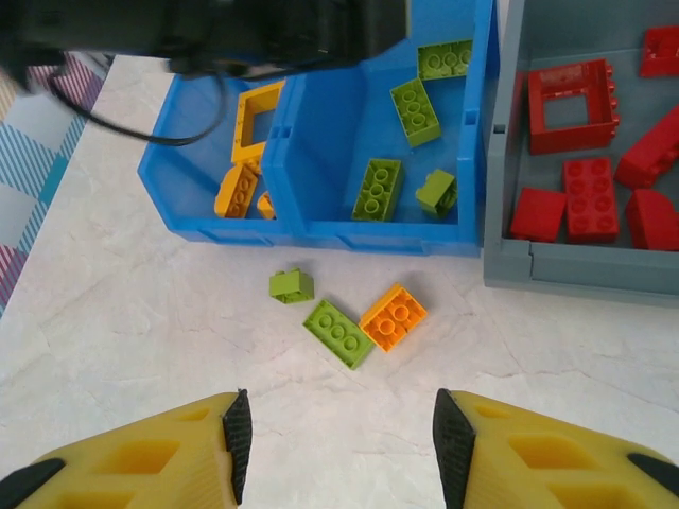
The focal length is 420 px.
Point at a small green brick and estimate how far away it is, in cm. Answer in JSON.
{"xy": [291, 283], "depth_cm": 37.7}
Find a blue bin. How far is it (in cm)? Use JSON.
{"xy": [318, 229], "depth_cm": 35.5}
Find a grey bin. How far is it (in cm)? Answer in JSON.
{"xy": [574, 270], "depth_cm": 27.0}
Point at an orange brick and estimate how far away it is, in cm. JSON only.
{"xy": [394, 315], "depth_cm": 33.4}
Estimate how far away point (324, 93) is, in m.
0.38
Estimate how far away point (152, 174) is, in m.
0.39
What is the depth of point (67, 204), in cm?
61.3
